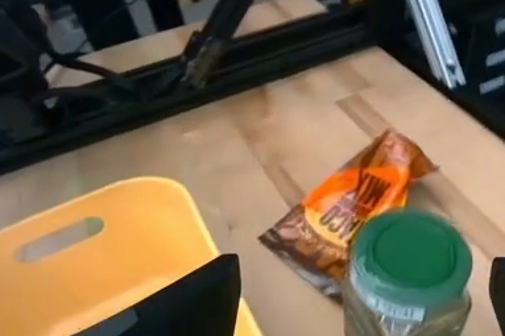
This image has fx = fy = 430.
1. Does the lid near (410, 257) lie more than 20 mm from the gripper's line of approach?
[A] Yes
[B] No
[A]
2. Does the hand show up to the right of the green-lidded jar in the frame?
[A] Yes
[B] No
[B]
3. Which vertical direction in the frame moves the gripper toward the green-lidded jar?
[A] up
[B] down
[B]
